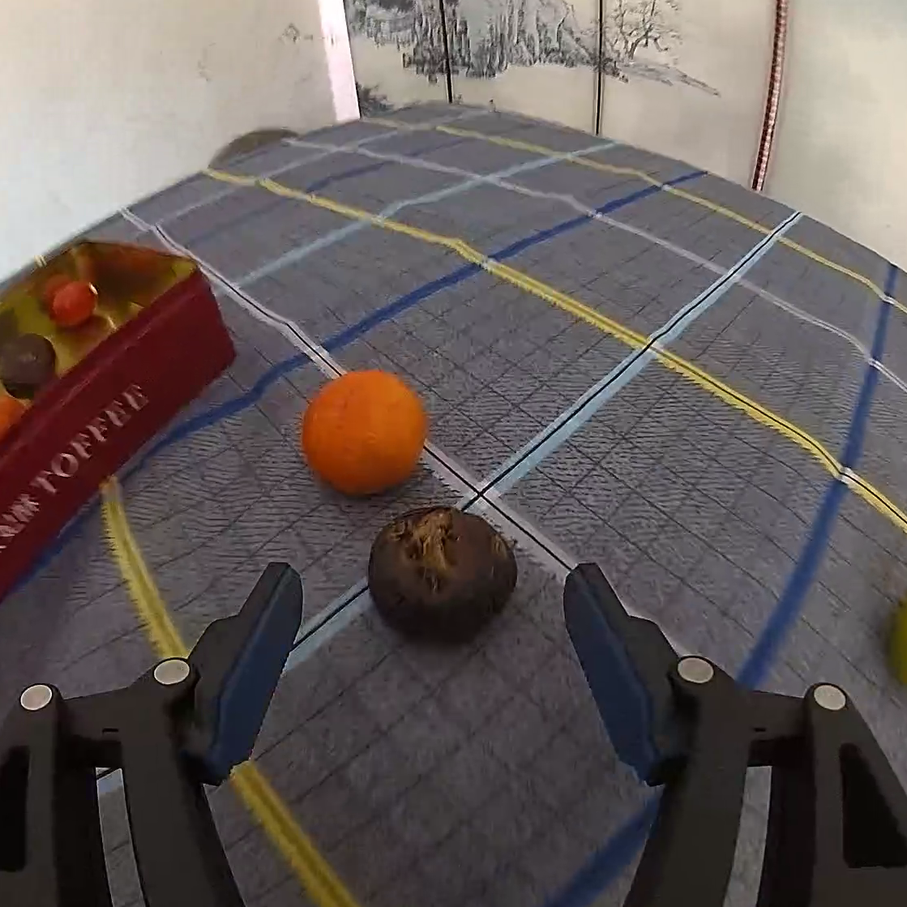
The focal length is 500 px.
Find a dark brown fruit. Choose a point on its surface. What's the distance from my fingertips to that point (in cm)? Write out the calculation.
Where the fingertips would meet: at (436, 579), depth: about 12.9 cm
Dark brown fruit: at (441, 571), depth: about 12.0 cm
Forward = object depth - fingertip depth = 12.0 - 12.9 = -0.9 cm
Right of the fingertips: about 0.1 cm
Down from the fingertips: about -0.5 cm
Total distance = sqrt(forward^2 + right^2 + down^2) = sqrt((-0.9)^2 + 0.1^2 + (-0.5)^2) = 1.0 cm
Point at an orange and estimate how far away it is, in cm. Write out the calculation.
Pixel: (364, 432)
Edge pixels: (301, 433), (427, 433)
Apparent span = 427 - 301 = 126 px
Physical span: about 4.1 cm
Depth = focal length * physical span / apparent span = 500 * 4.1 / 126 = 16.3 cm
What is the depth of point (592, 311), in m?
0.23
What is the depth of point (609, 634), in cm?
7.8
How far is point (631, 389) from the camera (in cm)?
19.0
